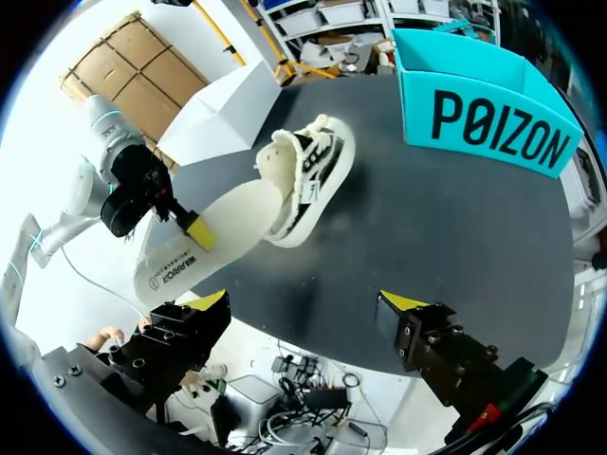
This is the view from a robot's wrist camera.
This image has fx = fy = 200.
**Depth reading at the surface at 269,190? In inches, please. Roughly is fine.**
Somewhere near 11 in.

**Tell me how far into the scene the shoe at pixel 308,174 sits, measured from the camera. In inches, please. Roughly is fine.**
Its depth is about 11 in.

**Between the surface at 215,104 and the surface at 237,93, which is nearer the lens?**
The surface at 237,93 is nearer.

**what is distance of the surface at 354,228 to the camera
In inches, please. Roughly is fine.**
Close to 12 in.

